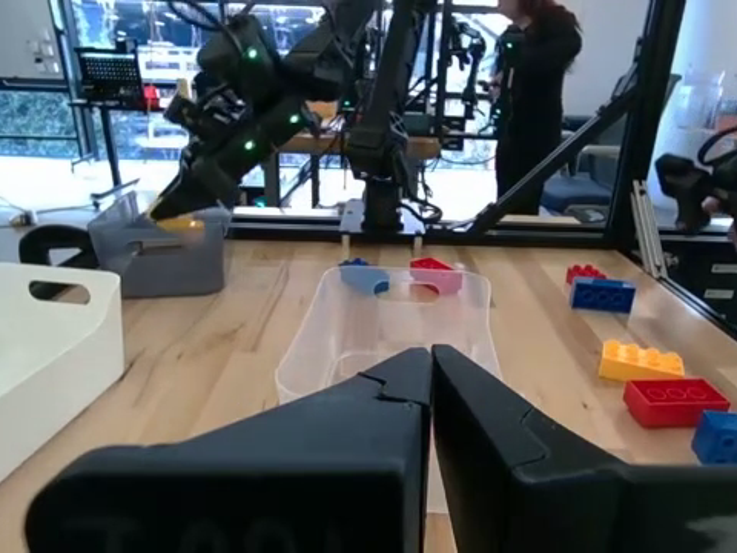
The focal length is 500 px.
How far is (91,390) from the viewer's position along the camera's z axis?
370 mm

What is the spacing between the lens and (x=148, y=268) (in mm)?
546

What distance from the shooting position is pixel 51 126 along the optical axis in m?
4.429

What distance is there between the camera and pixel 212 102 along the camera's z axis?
1.777 ft

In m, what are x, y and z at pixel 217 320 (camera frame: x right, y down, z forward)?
(-0.155, 0.045, 0.516)

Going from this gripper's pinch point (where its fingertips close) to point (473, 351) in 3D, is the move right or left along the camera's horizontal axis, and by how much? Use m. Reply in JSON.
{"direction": "right", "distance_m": 0.087}

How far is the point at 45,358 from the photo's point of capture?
1.399 feet

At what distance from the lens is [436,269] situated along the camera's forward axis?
62.4 cm

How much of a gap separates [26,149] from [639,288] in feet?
17.399

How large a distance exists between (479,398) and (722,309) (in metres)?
0.898

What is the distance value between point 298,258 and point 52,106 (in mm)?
4760

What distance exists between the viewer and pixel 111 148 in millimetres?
4148

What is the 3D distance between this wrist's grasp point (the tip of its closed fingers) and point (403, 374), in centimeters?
2.3

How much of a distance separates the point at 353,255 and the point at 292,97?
23.1cm

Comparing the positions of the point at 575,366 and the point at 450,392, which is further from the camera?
the point at 575,366

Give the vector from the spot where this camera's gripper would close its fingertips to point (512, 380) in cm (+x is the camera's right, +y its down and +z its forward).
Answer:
(11.2, 7.1, 32.0)

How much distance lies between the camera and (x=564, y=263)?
2.293ft

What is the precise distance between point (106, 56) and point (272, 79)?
377.8 centimetres

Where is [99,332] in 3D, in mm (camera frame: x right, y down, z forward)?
(-198, 41, 368)

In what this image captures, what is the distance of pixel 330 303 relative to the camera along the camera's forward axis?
0.554 meters

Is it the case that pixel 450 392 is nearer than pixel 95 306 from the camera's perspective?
Yes

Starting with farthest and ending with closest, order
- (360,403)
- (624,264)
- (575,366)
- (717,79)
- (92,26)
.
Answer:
(92,26) → (717,79) → (624,264) → (575,366) → (360,403)

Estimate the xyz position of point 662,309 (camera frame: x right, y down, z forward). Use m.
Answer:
(0.342, 0.039, 0.564)

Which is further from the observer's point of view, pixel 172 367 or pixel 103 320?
pixel 172 367

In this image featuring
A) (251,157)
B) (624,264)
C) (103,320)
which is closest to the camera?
(103,320)

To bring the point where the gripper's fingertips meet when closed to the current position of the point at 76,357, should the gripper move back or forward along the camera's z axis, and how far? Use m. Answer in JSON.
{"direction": "forward", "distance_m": 0.237}

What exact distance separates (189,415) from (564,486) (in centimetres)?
37.7
